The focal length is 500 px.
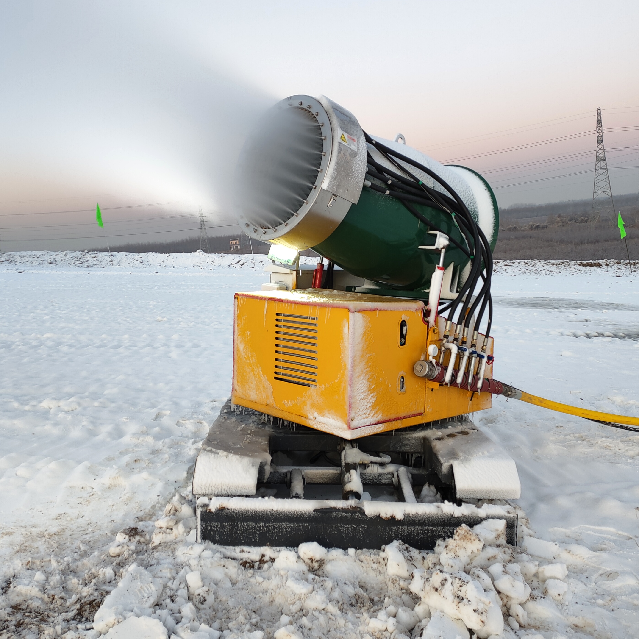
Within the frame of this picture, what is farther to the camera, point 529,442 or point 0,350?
point 0,350

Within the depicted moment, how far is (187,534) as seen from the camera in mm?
2315

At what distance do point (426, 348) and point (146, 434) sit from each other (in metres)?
2.20

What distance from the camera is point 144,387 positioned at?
4679 mm

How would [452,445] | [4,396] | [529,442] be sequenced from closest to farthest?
[452,445] < [529,442] < [4,396]

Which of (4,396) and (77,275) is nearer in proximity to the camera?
(4,396)

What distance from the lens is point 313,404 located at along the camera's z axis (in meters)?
2.28

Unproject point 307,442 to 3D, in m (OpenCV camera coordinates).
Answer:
(-0.06, 0.64, 2.61)

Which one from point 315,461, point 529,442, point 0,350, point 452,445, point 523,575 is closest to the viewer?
point 523,575

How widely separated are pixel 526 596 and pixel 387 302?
1.26 metres

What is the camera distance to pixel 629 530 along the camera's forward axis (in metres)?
2.44

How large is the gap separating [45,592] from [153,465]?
111 cm

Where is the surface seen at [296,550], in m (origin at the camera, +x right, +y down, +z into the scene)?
(-0.10, 1.00, 2.15)

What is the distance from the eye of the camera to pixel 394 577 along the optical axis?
2.02 meters

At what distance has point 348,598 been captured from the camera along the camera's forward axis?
194cm

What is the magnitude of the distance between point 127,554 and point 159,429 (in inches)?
60.2

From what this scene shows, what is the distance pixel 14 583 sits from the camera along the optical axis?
202 cm

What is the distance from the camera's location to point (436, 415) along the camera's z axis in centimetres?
251

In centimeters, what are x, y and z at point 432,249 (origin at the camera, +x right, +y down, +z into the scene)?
(57, -35, 252)

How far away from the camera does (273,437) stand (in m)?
2.60

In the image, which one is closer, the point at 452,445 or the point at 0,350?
the point at 452,445

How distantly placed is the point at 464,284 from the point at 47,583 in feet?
7.63

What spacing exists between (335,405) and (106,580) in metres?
1.17
